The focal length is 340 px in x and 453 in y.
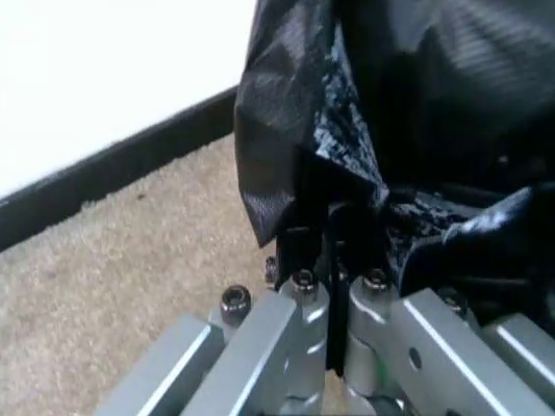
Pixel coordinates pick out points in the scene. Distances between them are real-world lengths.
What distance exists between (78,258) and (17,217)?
9.6 cm

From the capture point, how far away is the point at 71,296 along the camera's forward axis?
1.296 ft

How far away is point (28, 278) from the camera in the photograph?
0.419m

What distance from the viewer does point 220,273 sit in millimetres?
386

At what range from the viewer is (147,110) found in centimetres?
44.7

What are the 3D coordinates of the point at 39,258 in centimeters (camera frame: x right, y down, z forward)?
(-29.9, 4.7, 43.2)

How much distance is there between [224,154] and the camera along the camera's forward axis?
0.485 metres

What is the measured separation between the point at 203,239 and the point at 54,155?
0.676 feet

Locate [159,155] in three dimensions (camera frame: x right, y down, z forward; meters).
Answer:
(-0.165, -0.056, 0.479)

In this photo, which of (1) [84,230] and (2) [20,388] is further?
(1) [84,230]

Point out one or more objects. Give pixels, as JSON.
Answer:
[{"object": "crinkled garbage bag", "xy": [311, 138]}]

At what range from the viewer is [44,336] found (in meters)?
0.373

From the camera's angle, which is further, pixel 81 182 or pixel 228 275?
pixel 81 182

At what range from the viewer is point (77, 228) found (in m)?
0.450

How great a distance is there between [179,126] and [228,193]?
10.4 centimetres

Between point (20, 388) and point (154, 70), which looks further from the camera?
point (154, 70)

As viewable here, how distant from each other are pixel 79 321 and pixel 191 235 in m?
0.136

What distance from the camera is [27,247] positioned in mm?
446
